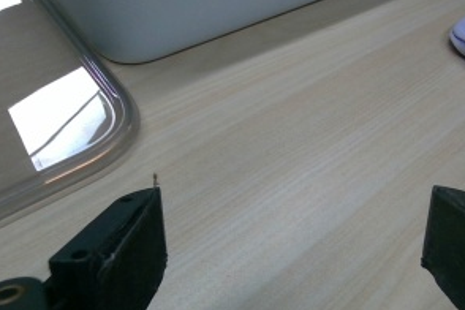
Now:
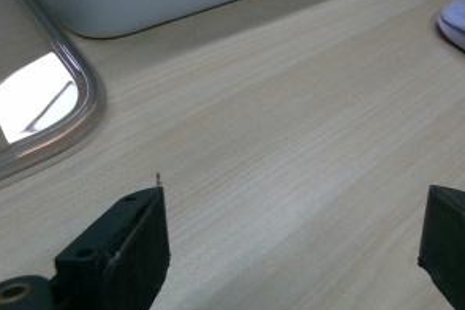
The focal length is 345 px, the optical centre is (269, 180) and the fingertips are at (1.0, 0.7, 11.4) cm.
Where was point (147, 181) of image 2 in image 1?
[180, 195]
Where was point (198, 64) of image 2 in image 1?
[223, 84]
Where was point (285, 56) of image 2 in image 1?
[304, 75]
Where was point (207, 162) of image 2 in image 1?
[234, 176]
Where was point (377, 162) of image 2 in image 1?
[395, 175]
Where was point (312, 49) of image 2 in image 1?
[329, 68]
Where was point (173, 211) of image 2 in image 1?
[203, 223]
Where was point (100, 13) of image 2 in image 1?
[133, 40]
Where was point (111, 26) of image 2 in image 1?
[143, 51]
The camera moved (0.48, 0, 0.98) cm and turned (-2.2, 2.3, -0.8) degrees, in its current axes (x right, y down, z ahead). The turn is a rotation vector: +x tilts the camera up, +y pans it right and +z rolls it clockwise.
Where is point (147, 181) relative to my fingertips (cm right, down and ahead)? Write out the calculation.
Same point in image 1: (180, 195)
Lens distortion: small
Corrected for the turn = (180, 195) rotated by (2.2, -2.3, 0.8) degrees = (165, 180)
Disparity in x = 165 - 147 = 18 px
Pixels from centre = 165 - 269 = -104 px
Depth = (focal length * move right - pixels from centre * move ahead) / disparity = (345 * 0.48 - (-104) * 0.98) / 18 = (165.6 - (-101.92)) / 18 = 267.52 / 18 = 14.9 cm
Right of the camera = (x - centre x) * depth / focal length = (147 - 269) * 14.9 / 345 = -5.3 cm
Down from the camera = (y - centre y) * depth / focal length = (181 - 180) * 14.9 / 345 = 0.0 cm
Offset = (right, down, depth) - fingertips = (-5.3, 0.0, 14.9) - (1.0, 0.7, 11.4) = (-6.3, -0.7, 3.5) cm
If I closed now, would that point be between the fingertips? no
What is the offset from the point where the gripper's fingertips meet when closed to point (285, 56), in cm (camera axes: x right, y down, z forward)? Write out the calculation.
Same point in image 1: (304, 75)
Lens distortion: small
Corrected for the turn = (304, 75) rotated by (2.2, -2.3, 0.8) degrees = (292, 61)
Disparity in x = 292 - 285 = 7 px, too small to triangulate
Estimated depth ≈ 21.8 cm
Right of the camera = (x - centre x) * depth / focal length = (285 - 269) * 21.8 / 345 = 1.0 cm
Down from the camera = (y - centre y) * depth / focal length = (56 - 180) * 21.8 / 345 = -7.8 cm
Offset = (right, down, depth) - fingertips = (1.0, -7.8, 21.8) - (1.0, 0.7, 11.4) = (0.0, -8.5, 10.4) cm
If I closed now, would that point be between the fingertips? no
